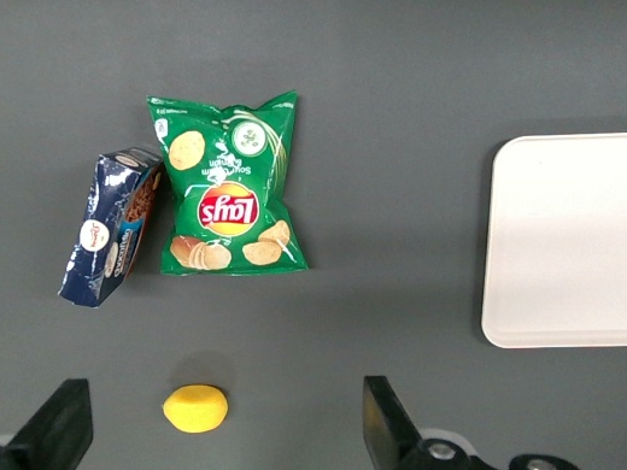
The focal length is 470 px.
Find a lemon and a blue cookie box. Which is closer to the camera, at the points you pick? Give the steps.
Lemon: pixel (197, 410), depth ≈ 57.2 cm
Blue cookie box: pixel (113, 241), depth ≈ 45.2 cm
Comparison: 45.2 < 57.2
Closer: blue cookie box
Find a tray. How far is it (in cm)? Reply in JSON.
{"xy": [568, 241], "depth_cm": 55.3}
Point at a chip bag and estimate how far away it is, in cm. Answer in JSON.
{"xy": [229, 186], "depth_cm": 48.8}
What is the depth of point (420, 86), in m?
0.514
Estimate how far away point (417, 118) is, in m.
0.523
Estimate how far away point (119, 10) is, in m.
0.499
